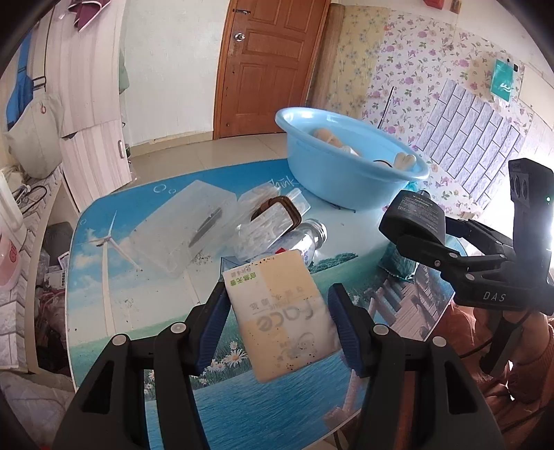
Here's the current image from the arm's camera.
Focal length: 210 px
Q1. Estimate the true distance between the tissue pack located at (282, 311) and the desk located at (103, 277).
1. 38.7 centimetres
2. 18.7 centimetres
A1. 2

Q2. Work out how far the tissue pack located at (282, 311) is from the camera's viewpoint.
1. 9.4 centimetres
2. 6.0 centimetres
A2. 1

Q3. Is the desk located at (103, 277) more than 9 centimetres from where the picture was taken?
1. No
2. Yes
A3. 2

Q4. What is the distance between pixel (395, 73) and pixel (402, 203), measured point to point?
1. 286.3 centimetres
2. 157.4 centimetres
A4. 2

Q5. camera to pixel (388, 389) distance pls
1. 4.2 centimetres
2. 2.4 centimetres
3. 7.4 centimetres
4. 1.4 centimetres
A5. 1

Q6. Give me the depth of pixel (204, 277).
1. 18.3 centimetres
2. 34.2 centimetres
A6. 1

